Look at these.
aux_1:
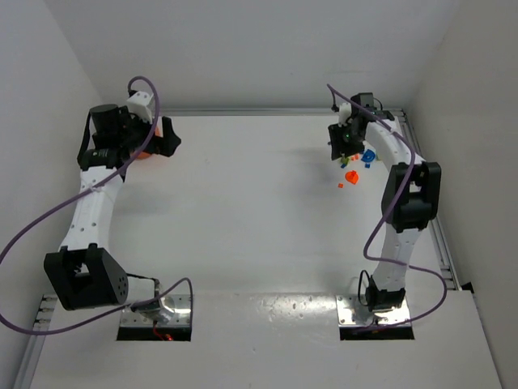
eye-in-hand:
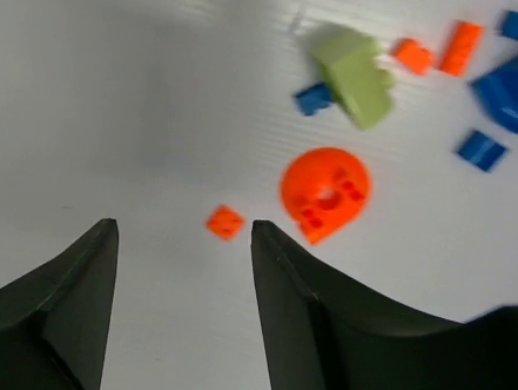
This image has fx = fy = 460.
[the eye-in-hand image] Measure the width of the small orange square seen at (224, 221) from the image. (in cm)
1.8
